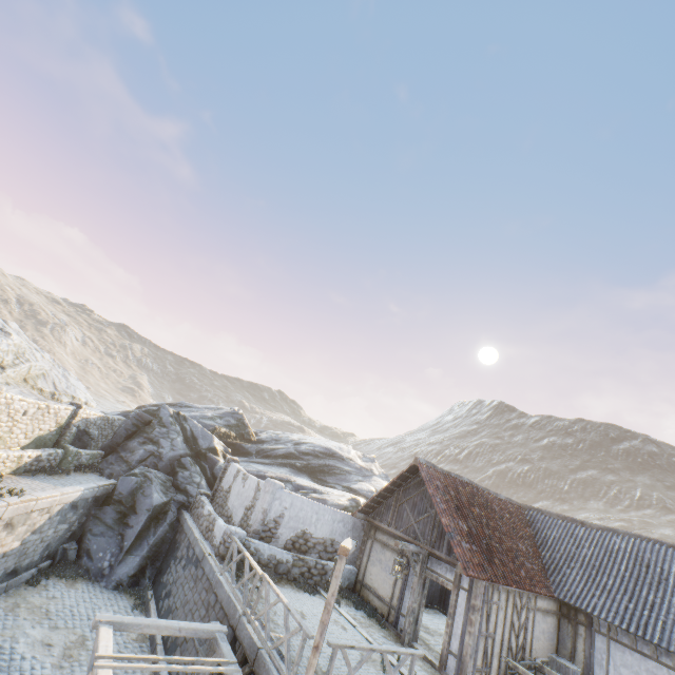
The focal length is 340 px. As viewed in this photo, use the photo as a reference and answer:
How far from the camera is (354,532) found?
15.5 meters

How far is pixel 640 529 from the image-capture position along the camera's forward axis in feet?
200

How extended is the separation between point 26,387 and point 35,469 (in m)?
8.16

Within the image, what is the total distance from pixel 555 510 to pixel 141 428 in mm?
88263

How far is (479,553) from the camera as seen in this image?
1155 cm

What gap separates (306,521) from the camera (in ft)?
48.5

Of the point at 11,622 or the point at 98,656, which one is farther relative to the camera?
the point at 11,622

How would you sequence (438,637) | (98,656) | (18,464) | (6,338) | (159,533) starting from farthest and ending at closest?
(6,338) → (159,533) → (18,464) → (438,637) → (98,656)

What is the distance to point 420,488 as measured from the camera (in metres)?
13.8

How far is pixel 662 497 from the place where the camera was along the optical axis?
2896 inches

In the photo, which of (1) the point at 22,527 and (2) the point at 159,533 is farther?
(2) the point at 159,533

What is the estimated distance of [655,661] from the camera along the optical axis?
1063 centimetres

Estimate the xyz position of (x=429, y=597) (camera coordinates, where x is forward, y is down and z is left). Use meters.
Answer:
(16.81, 12.95, -4.60)

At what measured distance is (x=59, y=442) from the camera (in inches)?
690

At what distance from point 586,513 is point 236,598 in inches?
3518

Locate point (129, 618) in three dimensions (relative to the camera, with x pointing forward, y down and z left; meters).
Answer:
(8.01, 6.67, 4.94)

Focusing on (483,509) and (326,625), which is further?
(483,509)

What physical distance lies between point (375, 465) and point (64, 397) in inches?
1023

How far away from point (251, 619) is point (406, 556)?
6.49 m

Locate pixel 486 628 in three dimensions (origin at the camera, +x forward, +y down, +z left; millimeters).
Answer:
(10609, 9134, -4691)

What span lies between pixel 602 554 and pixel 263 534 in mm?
13556

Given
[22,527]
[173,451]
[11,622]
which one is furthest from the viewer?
[173,451]

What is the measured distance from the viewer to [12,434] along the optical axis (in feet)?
47.6
